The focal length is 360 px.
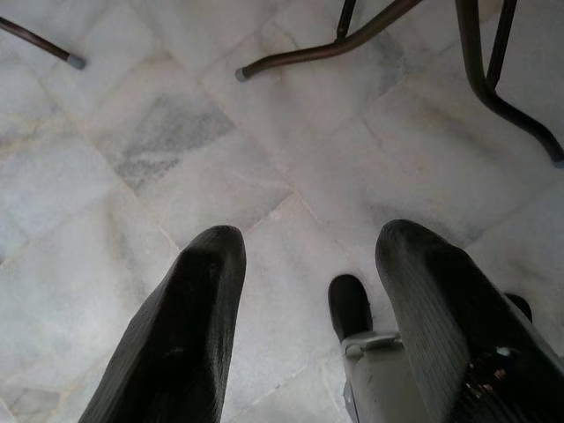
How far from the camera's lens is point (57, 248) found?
0.73 m

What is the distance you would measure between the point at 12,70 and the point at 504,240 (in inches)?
43.61

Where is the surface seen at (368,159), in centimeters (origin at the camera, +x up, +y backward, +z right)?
(10.3, -68.6, 16.5)

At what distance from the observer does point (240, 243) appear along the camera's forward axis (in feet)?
0.33

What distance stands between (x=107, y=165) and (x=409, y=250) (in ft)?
2.56

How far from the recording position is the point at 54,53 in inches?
29.92

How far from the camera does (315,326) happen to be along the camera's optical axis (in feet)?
2.15

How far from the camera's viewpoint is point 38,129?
77.8 cm

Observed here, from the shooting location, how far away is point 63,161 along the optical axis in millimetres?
757

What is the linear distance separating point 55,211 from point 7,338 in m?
0.27

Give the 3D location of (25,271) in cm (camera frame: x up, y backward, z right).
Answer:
(-12.4, -73.2, -53.3)

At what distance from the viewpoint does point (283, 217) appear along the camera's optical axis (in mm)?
688

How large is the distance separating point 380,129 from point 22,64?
0.82 m

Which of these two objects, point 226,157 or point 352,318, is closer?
point 352,318

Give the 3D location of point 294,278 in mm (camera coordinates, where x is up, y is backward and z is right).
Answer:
(-126, -671, 21)

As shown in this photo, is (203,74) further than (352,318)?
Yes

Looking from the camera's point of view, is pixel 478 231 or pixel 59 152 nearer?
pixel 478 231

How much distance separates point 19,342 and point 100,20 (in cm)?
72.3

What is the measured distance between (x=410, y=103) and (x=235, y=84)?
0.36m

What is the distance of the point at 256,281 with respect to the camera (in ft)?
2.23

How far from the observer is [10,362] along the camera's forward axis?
0.71 meters
